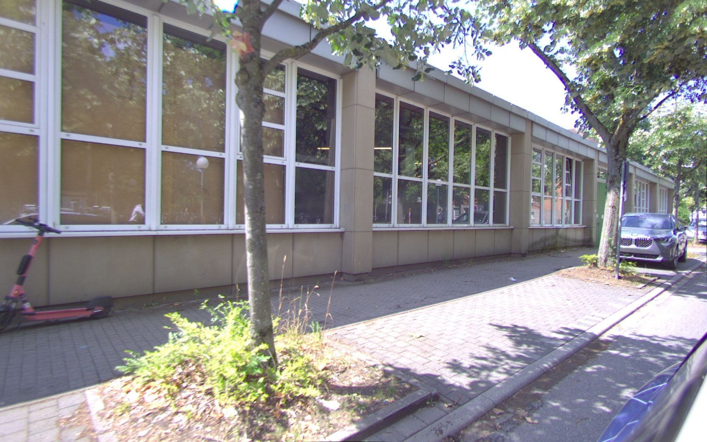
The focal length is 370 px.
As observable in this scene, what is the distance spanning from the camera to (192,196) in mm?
5841

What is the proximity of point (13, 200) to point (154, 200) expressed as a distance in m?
1.54

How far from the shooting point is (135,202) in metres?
5.31

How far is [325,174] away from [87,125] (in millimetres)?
3928

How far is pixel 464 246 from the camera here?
10.6 meters

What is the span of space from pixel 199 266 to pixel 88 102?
8.68ft

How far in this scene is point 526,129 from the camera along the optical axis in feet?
40.3

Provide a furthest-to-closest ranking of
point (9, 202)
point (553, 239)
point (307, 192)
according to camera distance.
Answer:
point (553, 239) > point (307, 192) > point (9, 202)

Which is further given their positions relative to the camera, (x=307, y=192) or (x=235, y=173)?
(x=307, y=192)

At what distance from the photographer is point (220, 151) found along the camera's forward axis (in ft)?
19.9

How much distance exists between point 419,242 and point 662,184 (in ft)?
106

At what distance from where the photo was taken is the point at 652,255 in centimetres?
1086

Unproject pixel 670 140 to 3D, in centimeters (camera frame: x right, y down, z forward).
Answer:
(1293, -295, 1469)

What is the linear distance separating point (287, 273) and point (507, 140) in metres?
9.73

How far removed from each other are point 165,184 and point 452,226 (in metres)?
7.47

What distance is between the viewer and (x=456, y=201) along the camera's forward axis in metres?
11.8

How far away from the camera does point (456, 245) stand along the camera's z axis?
10.3 metres

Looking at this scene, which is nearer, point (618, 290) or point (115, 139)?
point (115, 139)

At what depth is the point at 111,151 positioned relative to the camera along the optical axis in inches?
201

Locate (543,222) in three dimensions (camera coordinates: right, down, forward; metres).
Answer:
(7.77, 0.21, 14.57)

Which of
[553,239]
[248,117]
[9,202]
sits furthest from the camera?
[553,239]

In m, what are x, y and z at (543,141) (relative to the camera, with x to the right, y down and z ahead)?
(7.67, -2.85, 14.38)

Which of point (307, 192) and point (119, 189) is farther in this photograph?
point (307, 192)
